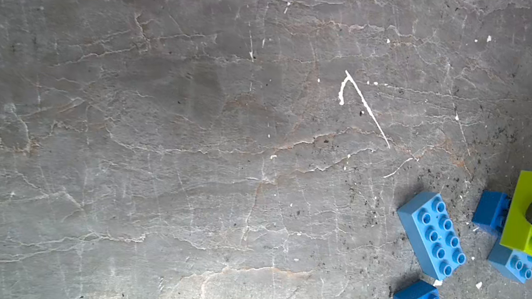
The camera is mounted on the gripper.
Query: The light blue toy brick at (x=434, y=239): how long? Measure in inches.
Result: I'd put the light blue toy brick at (x=434, y=239) at 2.7 inches.
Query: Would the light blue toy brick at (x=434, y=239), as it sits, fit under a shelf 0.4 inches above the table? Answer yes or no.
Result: no
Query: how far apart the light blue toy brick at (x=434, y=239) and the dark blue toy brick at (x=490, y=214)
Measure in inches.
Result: Somewhere around 2.9 inches.
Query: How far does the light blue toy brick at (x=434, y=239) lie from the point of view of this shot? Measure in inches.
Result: About 9.8 inches.
